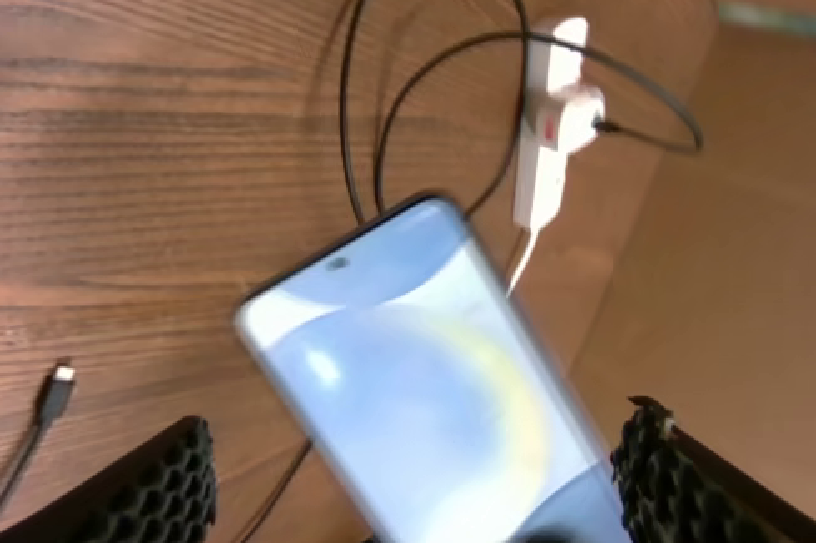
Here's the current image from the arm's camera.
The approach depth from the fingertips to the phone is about 5.9 centimetres.
